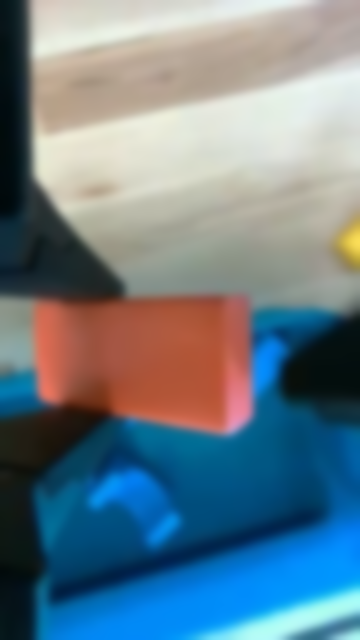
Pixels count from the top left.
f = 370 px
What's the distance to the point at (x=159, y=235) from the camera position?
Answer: 25.4 cm
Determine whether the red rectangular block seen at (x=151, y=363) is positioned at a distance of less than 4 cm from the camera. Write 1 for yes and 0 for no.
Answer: 0
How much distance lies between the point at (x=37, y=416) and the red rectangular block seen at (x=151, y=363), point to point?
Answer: 2.7 cm
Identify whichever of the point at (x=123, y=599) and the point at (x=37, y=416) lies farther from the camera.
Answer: the point at (x=123, y=599)
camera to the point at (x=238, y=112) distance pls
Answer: 24.4 cm
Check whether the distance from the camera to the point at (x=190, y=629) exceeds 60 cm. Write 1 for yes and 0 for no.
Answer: 0
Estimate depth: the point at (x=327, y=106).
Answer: 25.1 cm
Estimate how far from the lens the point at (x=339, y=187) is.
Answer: 26.4 cm
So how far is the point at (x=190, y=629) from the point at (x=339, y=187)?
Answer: 31.3 cm
